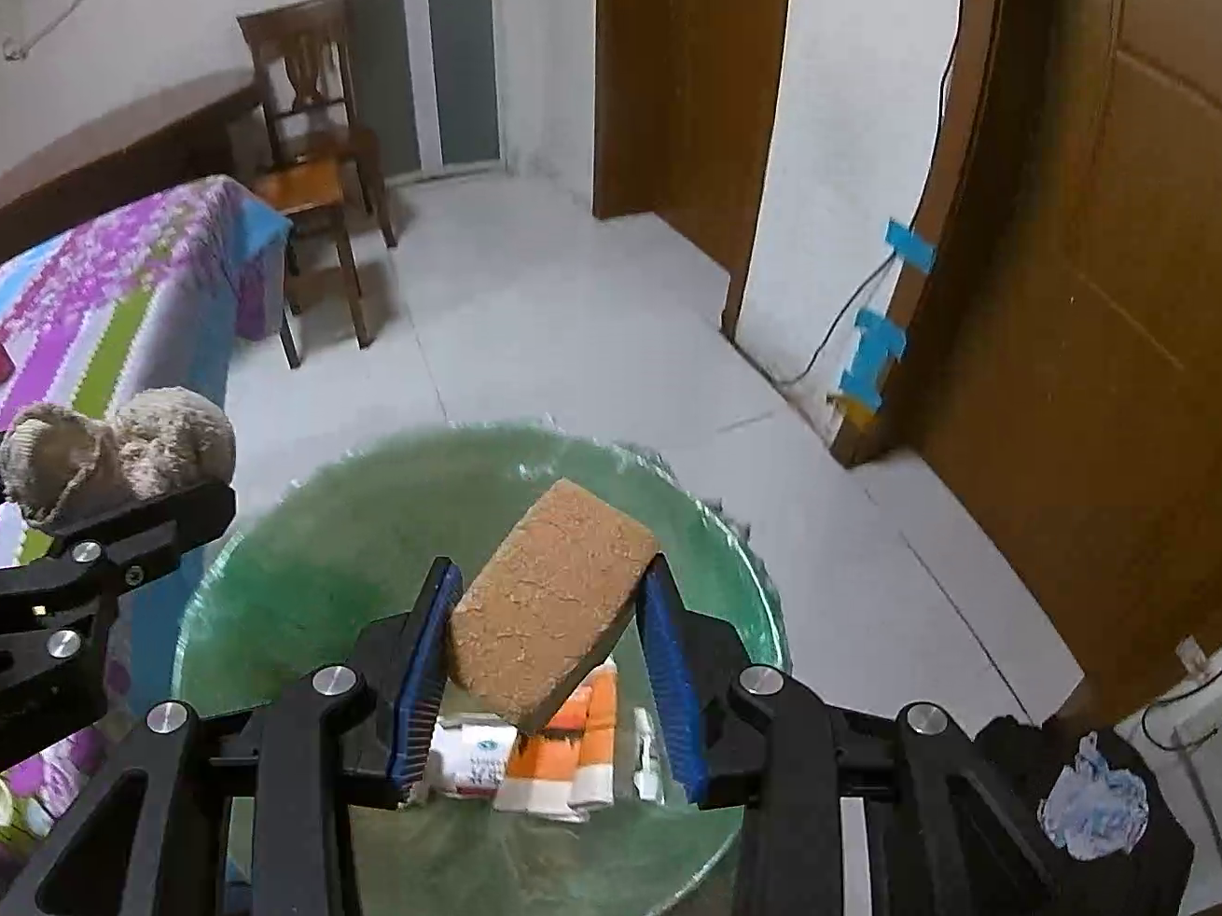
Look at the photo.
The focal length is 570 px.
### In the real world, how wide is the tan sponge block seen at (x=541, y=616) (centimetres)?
3.1 cm

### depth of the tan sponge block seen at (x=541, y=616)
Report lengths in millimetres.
110 mm

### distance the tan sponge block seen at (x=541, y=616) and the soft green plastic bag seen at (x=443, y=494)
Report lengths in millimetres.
181 mm

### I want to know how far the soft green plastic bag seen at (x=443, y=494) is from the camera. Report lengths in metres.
0.283 m

